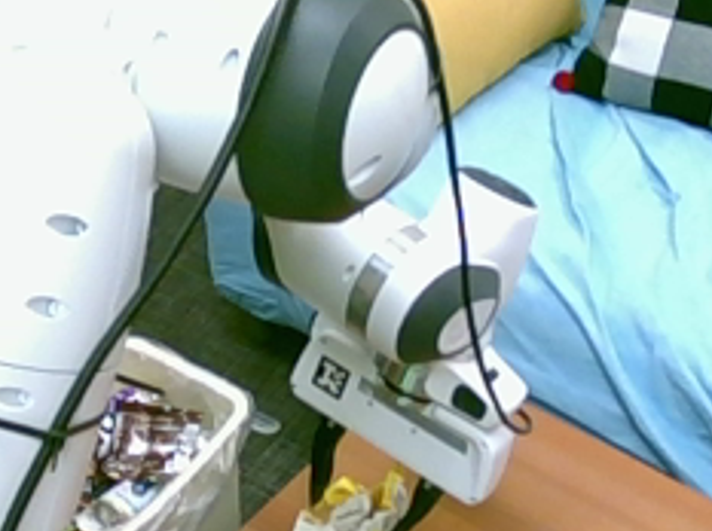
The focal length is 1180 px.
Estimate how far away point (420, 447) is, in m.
1.00
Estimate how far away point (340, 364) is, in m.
1.02
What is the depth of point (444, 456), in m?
0.99
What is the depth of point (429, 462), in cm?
100.0
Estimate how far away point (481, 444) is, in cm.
96.1
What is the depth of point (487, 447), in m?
0.96
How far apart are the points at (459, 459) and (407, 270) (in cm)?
21.2
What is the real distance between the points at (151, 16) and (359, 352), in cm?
56.7
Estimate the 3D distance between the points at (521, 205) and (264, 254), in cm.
19.5
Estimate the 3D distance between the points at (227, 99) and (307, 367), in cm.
59.4
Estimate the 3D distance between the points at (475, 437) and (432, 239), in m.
0.19
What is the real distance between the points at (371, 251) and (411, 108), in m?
0.39
